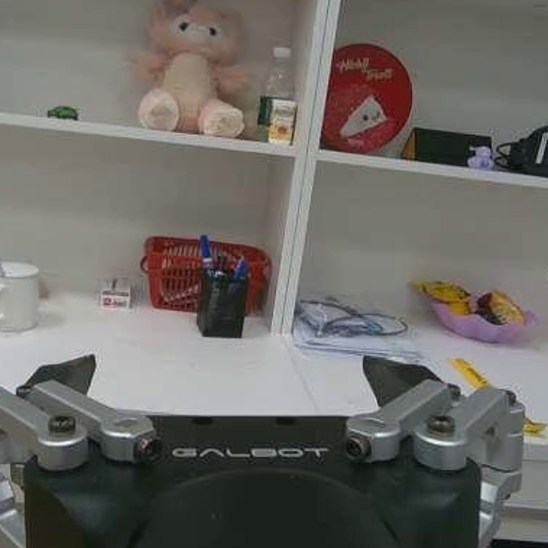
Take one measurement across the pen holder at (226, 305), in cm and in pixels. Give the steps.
Physical span ≈ 8.0 cm
Edge pixels: (200, 302), (244, 307)
Apparent span = √((244 − 200)² + (307 − 302)²) = 44 px
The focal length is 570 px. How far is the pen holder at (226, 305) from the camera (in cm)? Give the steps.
Distance from the camera = focal length × physical span ÷ apparent span = 570 × 8.0 ÷ 44 = 103.6 cm
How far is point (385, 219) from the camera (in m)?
1.286
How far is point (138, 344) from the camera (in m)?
0.937
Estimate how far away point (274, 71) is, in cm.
107.9
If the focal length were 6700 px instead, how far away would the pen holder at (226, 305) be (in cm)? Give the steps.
Distance from the camera = focal length × physical span ÷ apparent span = 6700 × 8.0 ÷ 44 = 1218.2 cm
